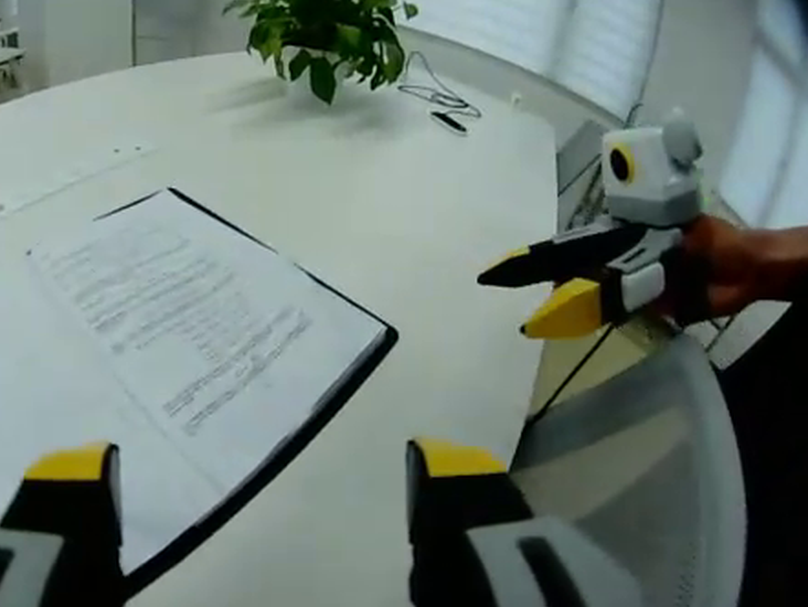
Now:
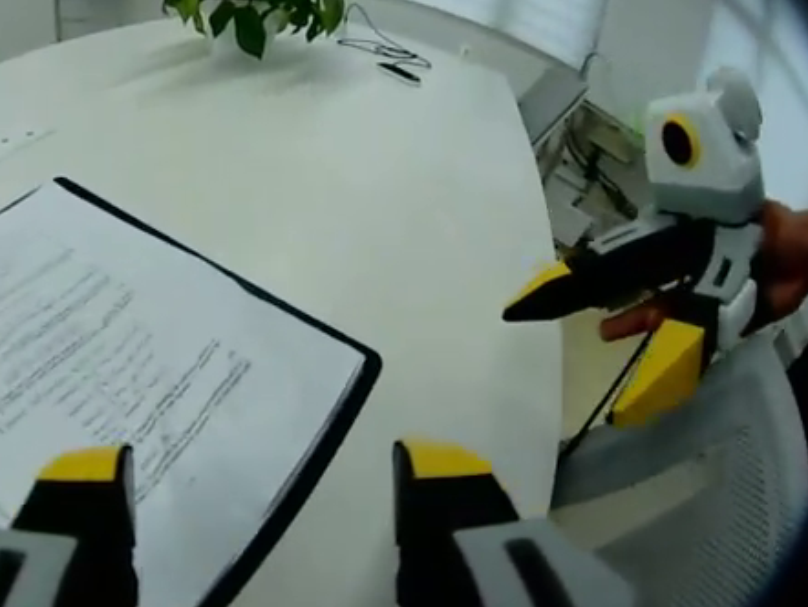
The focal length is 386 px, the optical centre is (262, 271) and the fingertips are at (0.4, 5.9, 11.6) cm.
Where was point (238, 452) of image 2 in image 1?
[299, 371]
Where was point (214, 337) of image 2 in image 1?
[289, 304]
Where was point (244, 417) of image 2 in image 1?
[305, 352]
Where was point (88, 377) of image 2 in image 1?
[204, 320]
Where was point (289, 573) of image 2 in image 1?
[312, 476]
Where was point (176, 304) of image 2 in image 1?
[264, 282]
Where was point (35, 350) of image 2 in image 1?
[164, 301]
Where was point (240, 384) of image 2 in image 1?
[305, 332]
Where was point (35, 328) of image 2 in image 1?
[164, 288]
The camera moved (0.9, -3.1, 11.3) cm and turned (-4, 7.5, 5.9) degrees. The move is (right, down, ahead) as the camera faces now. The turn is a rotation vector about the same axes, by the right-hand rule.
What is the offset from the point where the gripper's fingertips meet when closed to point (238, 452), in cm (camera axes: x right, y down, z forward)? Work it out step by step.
In image 1: (299, 371)
Lens distortion: too large to triangulate
Depth ~ 16.3 cm
Right of the camera ~ -1.1 cm
Down from the camera ~ 8.3 cm
From the fingertips = (right, down, depth) - fingertips = (-1.1, 8.3, 16.3) - (0.4, 5.9, 11.6) = (-1.5, 2.4, 4.7) cm
Between the fingers? no
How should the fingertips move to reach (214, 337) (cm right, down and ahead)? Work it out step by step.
In image 1: (289, 304)
Lens distortion: small
With the camera's turn undone = (289, 304) rotated by (4, -7.5, -5.9) degrees = (240, 277)
Disparity in y = 277 - 337 = -60 px
Pixels from centre = 277 - 271 = 6 px
Depth = (focal length * move down - pixels from centre * move ahead) / disparity = (386 * (-3.1) - 6 * 11.3) / (-60) = (-1196.6 - 67.8) / (-60) = -1264.4 / (-60) = 21.1 cm
Right of the camera = (x - centre x) * depth / focal length = (214 - 262) * 21.1 / 386 = -2.6 cm
Down from the camera = (y - centre y) * depth / focal length = (337 - 271) * 21.1 / 386 = 3.6 cm
From the fingertips = (right, down, depth) - fingertips = (-2.6, 3.6, 21.1) - (0.4, 5.9, 11.6) = (-3.0, -2.3, 9.5) cm
Between the fingers? no
